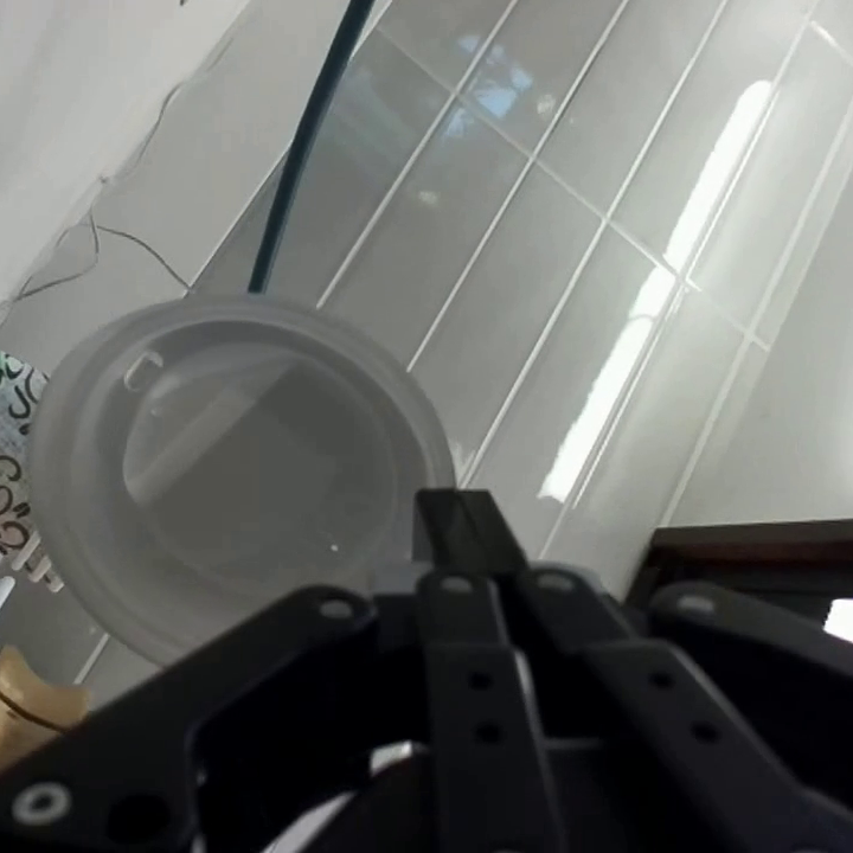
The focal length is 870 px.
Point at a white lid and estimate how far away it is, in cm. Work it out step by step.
Location: (236, 451)
Endpoints: (38, 529), (418, 389)
Apparent size = √((418 - 38)² + (529 - 389)²) = 405 px
True size ≈ 8.8 cm
Distance = focal length · true size / apparent size = 870 · 8.8 / 405 = 18.9 cm
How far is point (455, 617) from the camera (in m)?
0.12
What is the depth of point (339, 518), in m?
0.20
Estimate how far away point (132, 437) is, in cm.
19.2
